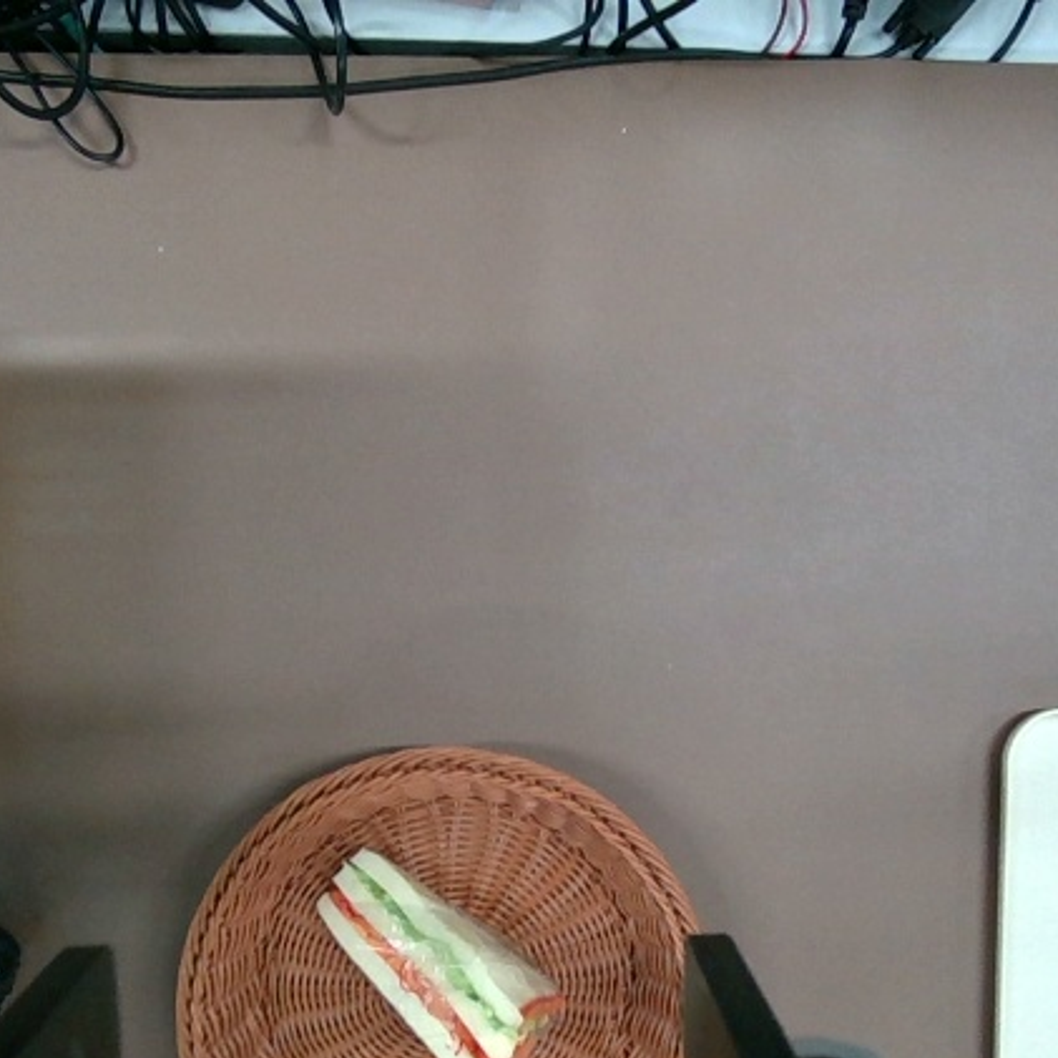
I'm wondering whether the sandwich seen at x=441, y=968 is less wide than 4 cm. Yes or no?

No

